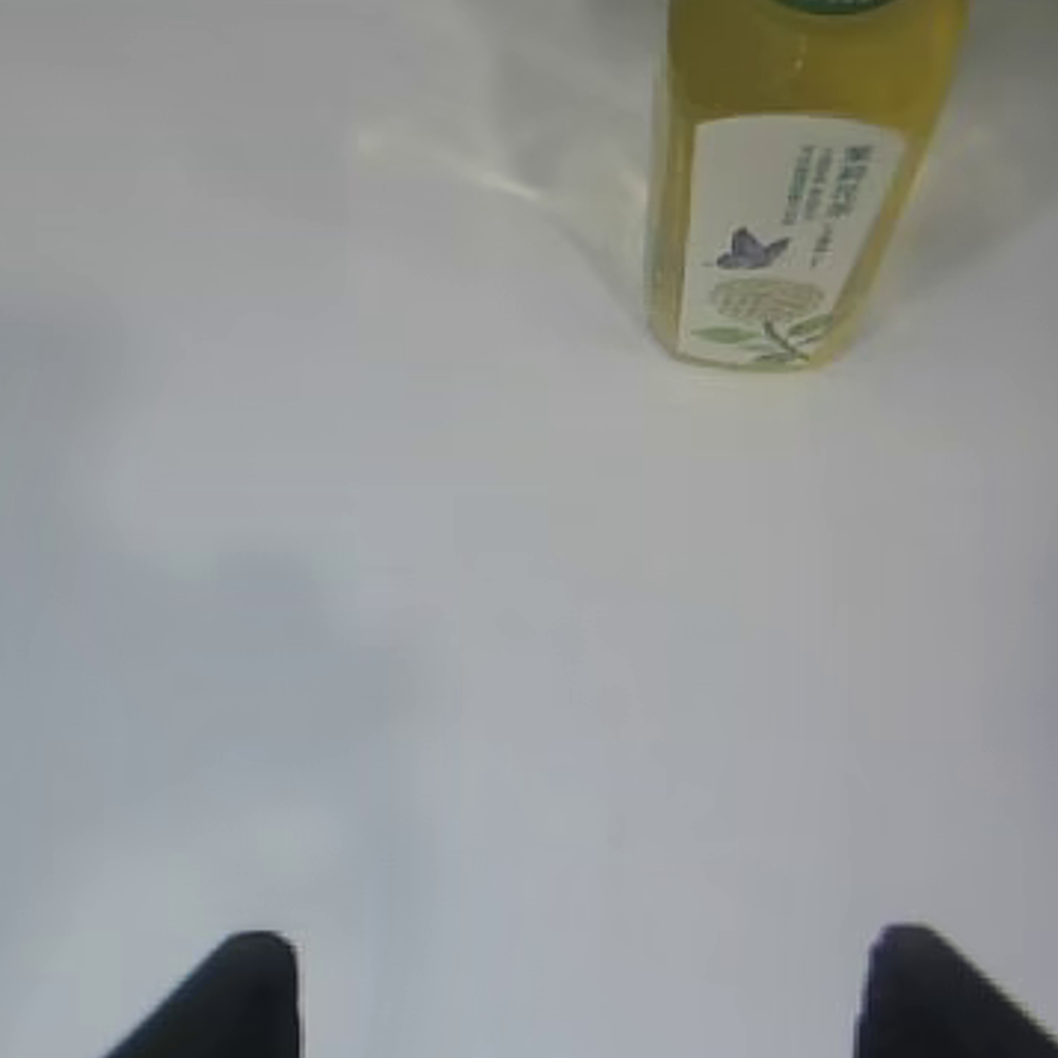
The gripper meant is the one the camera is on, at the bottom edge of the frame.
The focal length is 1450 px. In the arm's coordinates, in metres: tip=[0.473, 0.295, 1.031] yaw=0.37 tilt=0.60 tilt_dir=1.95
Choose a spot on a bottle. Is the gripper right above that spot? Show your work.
Bottle: at (801, 87)
Spot straight below the gripper: (567, 1006)
Offset right in the picture ~ 0.046 m
Offset up in the picture ~ 0.179 m
Picture right, in the arm's axes = (cos(yaw), sin(yaw)) = (cos(0.37), sin(0.37)) = (0.932, 0.362)
Picture up, in the arm's axes = (-sin(yaw), cos(yaw)) = (-0.362, 0.932)
Move = offset right * picture right + offset up * picture up = 0.046 * (0.932, 0.362) + 0.179 * (-0.362, 0.932) = (-0.022, 0.183) m
Target = tip + move = (0.473, 0.295) + (-0.022, 0.183) = (0.451, 0.478) m
Distance to move = sqrt((-0.022)**2 + 0.183**2) = 0.184 m
Lined up (within 0.02 m)? 0.184 >= 0.02, so no
